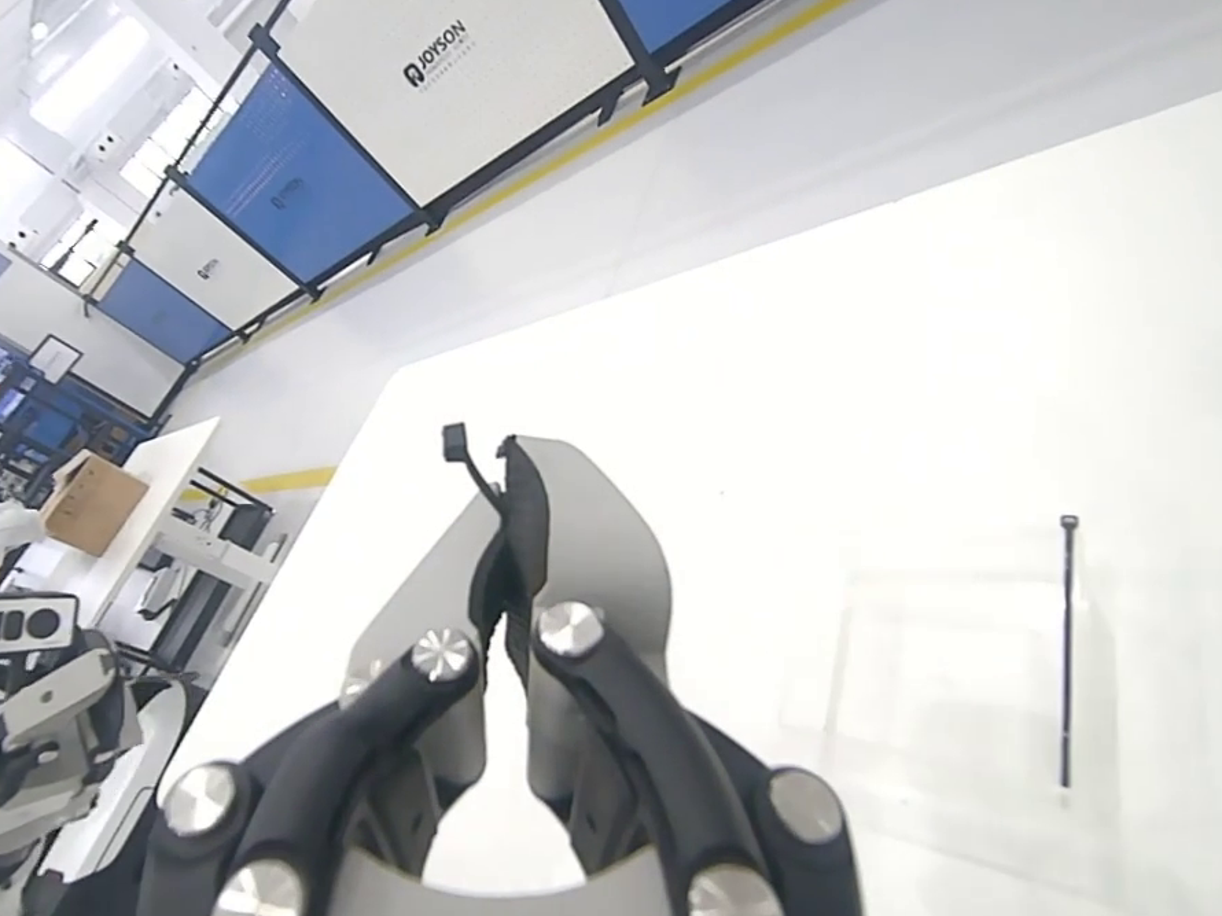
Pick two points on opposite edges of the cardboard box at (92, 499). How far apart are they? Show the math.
True size: about 23.1 cm
Opposite edges: (67, 544), (112, 465)
Size in the image = sqrt((112 - 67)^2 + (544 - 465)^2) = 91 px
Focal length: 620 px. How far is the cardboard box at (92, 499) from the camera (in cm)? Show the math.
Distance from the camera = focal length * true size / size in the image = 620 * 23.1 / 91 = 157.4 cm
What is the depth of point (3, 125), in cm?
435.4
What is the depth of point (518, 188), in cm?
264.9
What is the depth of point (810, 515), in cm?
33.8
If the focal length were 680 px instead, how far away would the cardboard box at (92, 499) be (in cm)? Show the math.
Distance from the camera = focal length * true size / size in the image = 680 * 23.1 / 91 = 172.6 cm
